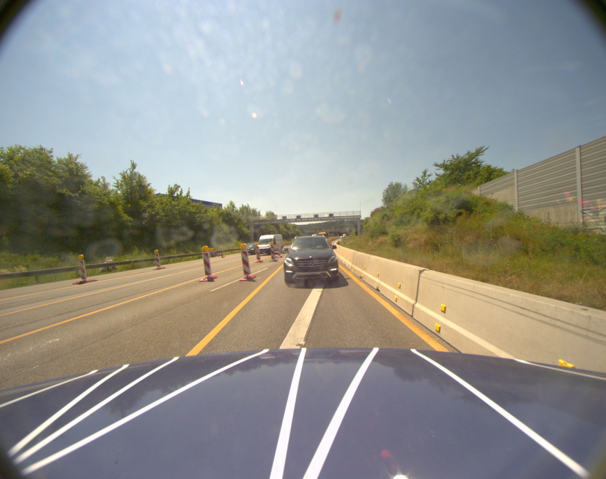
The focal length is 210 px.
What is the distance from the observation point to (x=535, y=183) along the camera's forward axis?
13730mm

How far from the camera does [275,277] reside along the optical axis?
981 centimetres

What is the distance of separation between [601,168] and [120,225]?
38059mm

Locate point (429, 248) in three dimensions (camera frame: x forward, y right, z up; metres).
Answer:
(13.53, 7.96, -0.39)

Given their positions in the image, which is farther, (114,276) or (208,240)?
(208,240)

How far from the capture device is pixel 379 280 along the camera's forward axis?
6102 millimetres

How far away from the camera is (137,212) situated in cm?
2782

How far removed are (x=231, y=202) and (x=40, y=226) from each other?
43834mm

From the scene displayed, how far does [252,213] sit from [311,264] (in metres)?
64.0

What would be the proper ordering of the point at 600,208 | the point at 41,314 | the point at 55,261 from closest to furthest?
the point at 41,314 → the point at 600,208 → the point at 55,261

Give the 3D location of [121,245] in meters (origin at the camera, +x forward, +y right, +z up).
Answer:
(23.40, -20.10, -0.44)

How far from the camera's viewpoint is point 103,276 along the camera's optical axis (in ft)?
50.7

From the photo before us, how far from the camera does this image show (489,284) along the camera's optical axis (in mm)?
6688

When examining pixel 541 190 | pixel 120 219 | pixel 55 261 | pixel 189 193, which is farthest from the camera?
pixel 189 193

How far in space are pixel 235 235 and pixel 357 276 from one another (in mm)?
47549

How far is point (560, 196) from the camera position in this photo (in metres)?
12.2

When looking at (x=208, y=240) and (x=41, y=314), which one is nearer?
(x=41, y=314)

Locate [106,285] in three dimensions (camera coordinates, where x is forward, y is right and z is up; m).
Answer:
(10.96, -10.17, -2.24)

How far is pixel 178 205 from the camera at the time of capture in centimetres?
3261

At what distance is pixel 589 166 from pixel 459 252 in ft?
24.4

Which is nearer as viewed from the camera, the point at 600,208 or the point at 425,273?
the point at 425,273

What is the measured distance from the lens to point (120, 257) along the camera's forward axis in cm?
2114

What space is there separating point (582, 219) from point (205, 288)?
18.9m
